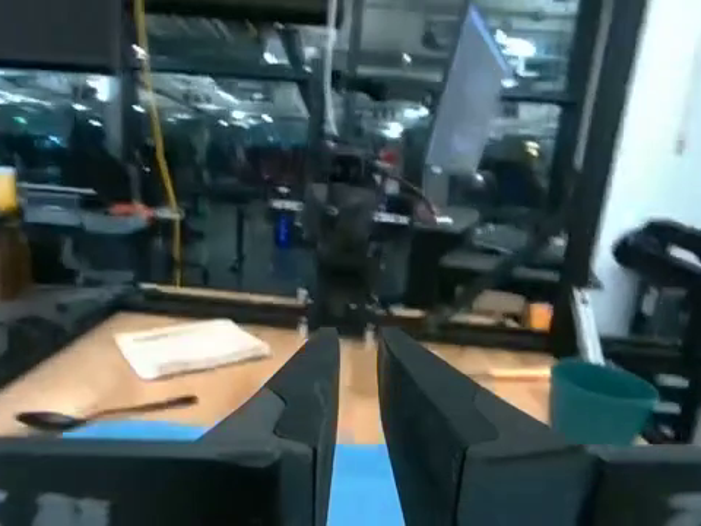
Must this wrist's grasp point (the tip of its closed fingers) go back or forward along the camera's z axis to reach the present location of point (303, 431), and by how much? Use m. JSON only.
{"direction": "back", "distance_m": 0.049}

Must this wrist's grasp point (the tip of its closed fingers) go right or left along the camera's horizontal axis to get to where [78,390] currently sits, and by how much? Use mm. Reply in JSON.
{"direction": "left", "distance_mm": 304}

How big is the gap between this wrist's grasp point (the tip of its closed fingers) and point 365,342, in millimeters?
668

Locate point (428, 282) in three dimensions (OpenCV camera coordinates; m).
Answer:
(0.196, 0.051, 1.229)

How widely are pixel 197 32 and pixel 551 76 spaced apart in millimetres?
2616

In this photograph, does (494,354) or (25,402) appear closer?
(25,402)

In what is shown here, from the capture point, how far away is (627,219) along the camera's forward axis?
341.7cm

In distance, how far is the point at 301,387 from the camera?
74 millimetres

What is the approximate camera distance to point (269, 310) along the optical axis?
2.691ft

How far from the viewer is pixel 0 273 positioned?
2.760 meters

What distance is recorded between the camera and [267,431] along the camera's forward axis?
0.198ft

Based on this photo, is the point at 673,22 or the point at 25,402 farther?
the point at 673,22

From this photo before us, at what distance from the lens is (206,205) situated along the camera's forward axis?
3567mm

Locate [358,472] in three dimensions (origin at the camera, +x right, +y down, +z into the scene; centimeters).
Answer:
(0.7, 19.1, 42.8)

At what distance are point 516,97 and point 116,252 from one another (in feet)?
9.947

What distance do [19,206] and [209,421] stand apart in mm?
1940

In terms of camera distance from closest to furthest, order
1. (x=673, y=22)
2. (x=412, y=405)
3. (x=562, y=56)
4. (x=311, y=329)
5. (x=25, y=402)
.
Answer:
(x=412, y=405) → (x=25, y=402) → (x=311, y=329) → (x=673, y=22) → (x=562, y=56)

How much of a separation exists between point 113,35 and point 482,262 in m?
2.325

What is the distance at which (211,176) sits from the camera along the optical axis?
353.3 centimetres

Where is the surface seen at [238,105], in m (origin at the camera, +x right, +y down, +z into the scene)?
(-0.836, -1.167, 3.466)

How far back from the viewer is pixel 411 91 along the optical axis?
3320 millimetres

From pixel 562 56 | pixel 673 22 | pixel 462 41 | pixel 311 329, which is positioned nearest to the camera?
pixel 311 329

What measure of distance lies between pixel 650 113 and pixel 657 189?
0.496m

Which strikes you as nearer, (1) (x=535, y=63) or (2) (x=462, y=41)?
(2) (x=462, y=41)

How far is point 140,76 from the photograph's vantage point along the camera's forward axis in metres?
3.334

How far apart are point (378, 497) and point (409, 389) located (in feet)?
1.208

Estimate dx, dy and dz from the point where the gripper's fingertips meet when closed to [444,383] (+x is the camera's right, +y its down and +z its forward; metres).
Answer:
(0.014, 0.000, -0.031)
